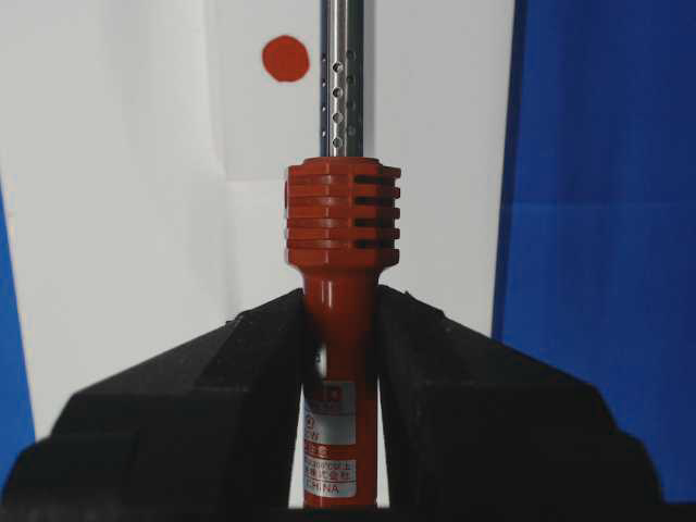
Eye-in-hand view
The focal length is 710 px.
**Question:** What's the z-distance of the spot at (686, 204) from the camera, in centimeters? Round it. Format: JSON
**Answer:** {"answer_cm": 36}

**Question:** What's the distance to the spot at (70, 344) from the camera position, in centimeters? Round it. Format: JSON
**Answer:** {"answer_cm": 34}

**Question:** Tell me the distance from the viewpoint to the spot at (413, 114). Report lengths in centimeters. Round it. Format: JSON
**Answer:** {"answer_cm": 33}

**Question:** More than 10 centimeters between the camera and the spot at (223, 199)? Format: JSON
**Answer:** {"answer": true}

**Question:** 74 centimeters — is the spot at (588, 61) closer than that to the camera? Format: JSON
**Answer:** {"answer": true}

